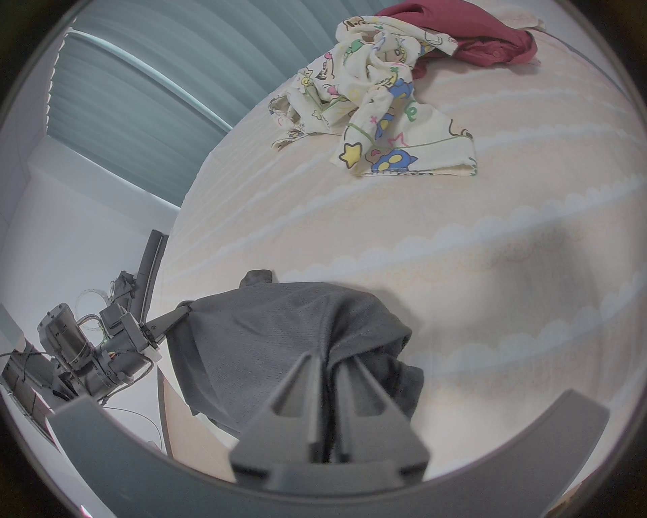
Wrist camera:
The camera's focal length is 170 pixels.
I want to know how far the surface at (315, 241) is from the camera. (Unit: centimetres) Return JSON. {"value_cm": 16.9}
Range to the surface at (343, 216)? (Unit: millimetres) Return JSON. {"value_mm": 159}
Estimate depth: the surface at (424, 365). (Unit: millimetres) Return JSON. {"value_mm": 88}
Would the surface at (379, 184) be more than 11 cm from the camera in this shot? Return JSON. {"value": true}
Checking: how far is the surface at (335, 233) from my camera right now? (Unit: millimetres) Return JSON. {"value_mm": 158}
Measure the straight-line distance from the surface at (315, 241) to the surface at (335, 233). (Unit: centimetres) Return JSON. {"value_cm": 2.3}
